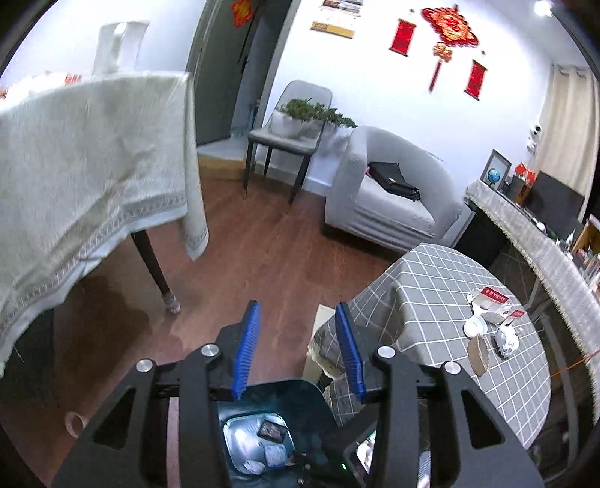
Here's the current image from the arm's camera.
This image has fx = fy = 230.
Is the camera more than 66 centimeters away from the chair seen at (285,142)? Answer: yes
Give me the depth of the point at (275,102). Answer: It's about 146.9 centimeters away.
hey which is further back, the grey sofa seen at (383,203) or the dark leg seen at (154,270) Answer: That's the grey sofa.
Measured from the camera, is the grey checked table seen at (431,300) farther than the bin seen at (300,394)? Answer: no
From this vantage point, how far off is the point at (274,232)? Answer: I'd estimate 123.3 centimeters.
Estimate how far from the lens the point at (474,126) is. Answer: The depth is 116.2 centimeters.
